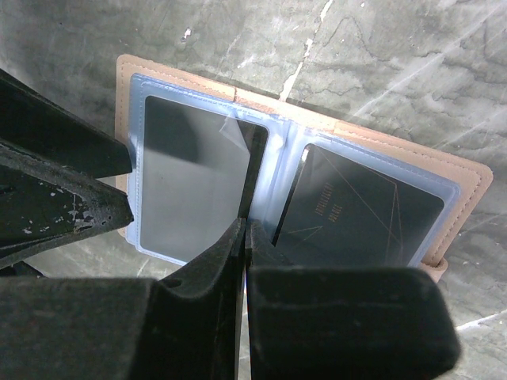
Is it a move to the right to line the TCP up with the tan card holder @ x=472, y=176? Yes.
